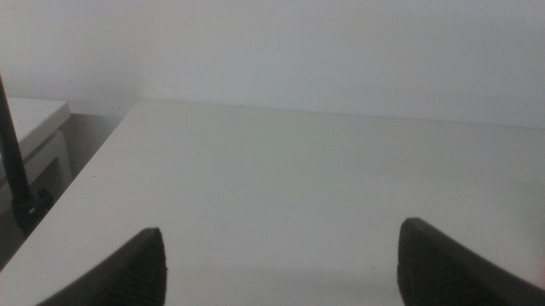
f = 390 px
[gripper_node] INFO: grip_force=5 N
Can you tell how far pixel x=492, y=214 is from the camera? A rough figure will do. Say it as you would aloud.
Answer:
forty-three centimetres
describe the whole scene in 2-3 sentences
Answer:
The view looks across a smooth, pale grey surface with nothing sitting in the middle of it, and a plain grey-blue wall behind. Two dark, out-of-focus gripper fingers poke in from the bottom. On the left there's a dark upright rod in front of a white-topped piece of furniture or equipment, and a faint reddish patch shows at the right edge.
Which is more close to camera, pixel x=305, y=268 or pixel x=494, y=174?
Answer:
pixel x=305, y=268
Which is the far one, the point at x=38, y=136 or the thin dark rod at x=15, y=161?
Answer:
the point at x=38, y=136
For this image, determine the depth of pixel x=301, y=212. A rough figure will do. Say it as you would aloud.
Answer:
forty-one centimetres
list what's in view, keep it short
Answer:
pale tabletop, wall, two dark gripper fingers, dark rod, white-topped unit, faint reddish patch
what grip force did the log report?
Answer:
The log reported a grip force of 5 N.
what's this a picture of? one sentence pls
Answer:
A mostly bare pale grey tabletop against a plain wall, with two dark blurry gripper fingers at the bottom edge.
